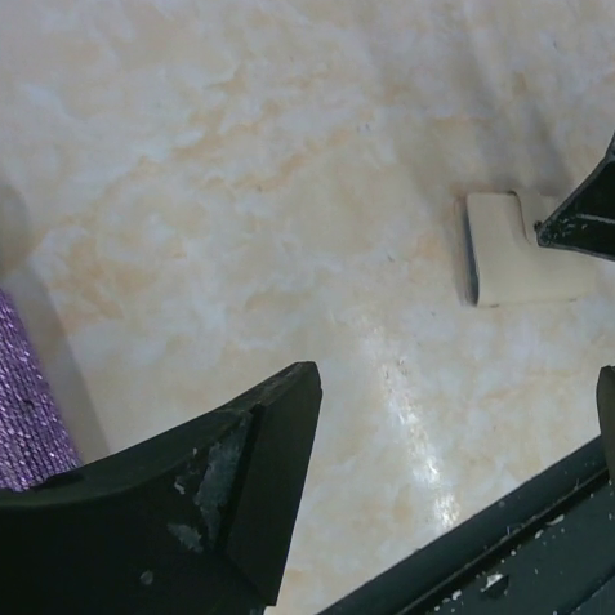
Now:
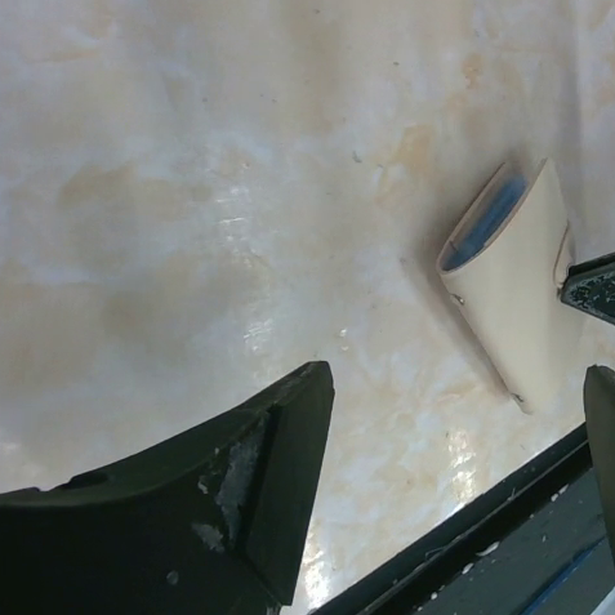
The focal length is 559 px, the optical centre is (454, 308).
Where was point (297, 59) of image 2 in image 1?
[346, 215]
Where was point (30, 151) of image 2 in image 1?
[229, 288]
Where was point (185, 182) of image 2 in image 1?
[298, 289]
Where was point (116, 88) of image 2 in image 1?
[261, 251]
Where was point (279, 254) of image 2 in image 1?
[354, 319]
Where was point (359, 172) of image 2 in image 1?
[393, 265]
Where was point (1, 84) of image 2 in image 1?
[216, 261]
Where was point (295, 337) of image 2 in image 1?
[372, 366]
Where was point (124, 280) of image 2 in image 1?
[276, 343]
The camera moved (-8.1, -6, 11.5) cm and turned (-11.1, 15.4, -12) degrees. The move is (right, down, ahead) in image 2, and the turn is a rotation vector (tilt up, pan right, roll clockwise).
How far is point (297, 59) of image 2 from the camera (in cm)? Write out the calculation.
In image 1: (346, 215)
Lens distortion: small
Corrected for the turn = (346, 215) rotated by (11.1, -15.4, 12) degrees = (205, 42)
Disparity in x = 205 − 297 = -92 px
Pixels from centre = 205 − 454 = -249 px
Depth = (focal length × move right − pixels from centre × move ahead) ÷ disparity = (559 × (-8.1) − (-249) × 11.5) ÷ (-92) = (-4527.9 − (-2863.5)) ÷ (-92) = -1664.4 ÷ (-92) = 18.1 cm
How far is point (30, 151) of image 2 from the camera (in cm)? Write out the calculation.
In image 1: (229, 288)
Lens distortion: too large to triangulate
Depth by eye ≈ 14.1 cm
